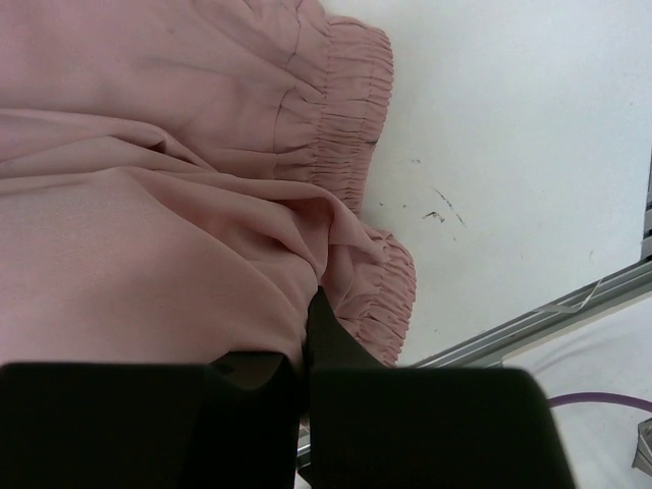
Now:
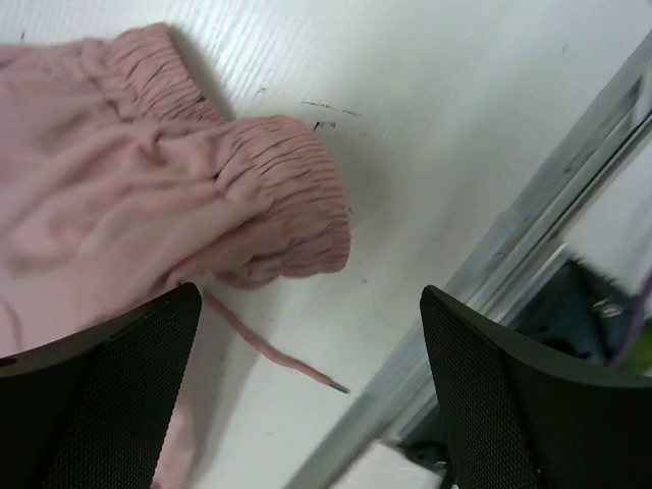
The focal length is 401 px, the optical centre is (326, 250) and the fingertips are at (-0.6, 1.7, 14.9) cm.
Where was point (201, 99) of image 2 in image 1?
[373, 142]
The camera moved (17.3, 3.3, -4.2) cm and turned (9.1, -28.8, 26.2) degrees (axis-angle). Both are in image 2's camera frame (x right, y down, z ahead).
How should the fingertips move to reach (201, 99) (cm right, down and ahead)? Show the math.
Same point in image 1: (373, 142)
Lens distortion: small
Corrected for the turn = (373, 142) rotated by (-9.1, 28.8, -26.2) degrees = (546, 134)
Shift in x = 546 - 201 = 345 px
Pixels from centre = 546 - 326 = 220 px
Depth = (focal length * move right - pixels from centre * move ahead) / shift = (401 * 17.3 - 220 * (-4.2)) / 345 = (6937.3 - (-924)) / 345 = 7861.3 / 345 = 22.8 cm
Right of the camera = (x - centre x) * depth / focal length = (201 - 326) * 22.8 / 401 = -7.1 cm
Down from the camera = (y - centre y) * depth / focal length = (99 - 250) * 22.8 / 401 = -8.6 cm
From the fingertips = (right, down, depth) - fingertips = (-7.1, -8.6, 22.8) - (-0.6, 1.7, 14.9) = (-6.5, -10.3, 7.9) cm
Between the fingers? no
